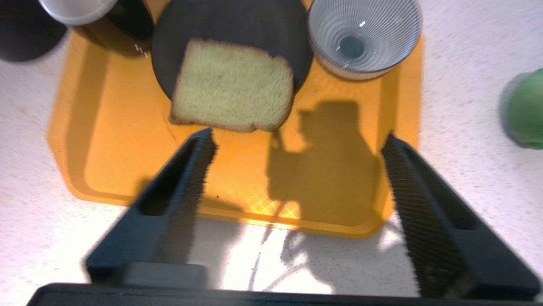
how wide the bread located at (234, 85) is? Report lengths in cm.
13.2
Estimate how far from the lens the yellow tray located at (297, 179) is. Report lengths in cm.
31.8
